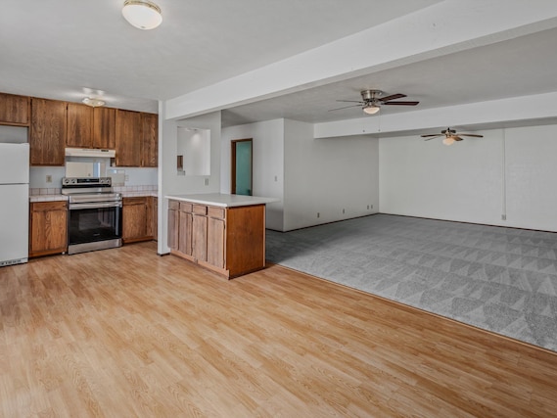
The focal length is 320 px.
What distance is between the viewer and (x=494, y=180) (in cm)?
752

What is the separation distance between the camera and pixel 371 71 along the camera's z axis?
101 inches

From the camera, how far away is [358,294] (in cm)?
345

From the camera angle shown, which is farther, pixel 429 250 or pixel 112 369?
pixel 429 250

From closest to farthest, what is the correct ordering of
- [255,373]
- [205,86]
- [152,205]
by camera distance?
[255,373], [205,86], [152,205]

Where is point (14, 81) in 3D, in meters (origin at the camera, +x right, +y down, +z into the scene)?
(-3.19, -1.54, 3.90)

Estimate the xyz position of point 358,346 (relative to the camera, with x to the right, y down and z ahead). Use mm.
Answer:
(610, 1040, 2435)

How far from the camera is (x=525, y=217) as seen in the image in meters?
7.15

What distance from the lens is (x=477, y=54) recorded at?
3114 millimetres

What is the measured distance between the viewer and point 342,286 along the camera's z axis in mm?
3684

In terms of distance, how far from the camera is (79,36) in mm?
2626

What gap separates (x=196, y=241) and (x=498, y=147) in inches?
282

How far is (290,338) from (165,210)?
3.23 meters

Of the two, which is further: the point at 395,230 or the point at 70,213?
the point at 395,230

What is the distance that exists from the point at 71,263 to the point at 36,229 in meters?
0.76

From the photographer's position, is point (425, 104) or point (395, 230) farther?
point (395, 230)

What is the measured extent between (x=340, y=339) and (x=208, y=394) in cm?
111

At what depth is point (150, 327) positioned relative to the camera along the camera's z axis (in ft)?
8.87

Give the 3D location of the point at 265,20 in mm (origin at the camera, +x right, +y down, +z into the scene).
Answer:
(-91, -1363, 2319)

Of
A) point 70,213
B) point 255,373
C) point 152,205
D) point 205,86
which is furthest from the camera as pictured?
point 152,205

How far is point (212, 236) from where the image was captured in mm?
4046

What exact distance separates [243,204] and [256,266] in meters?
0.90

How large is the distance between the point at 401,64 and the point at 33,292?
4.18 meters
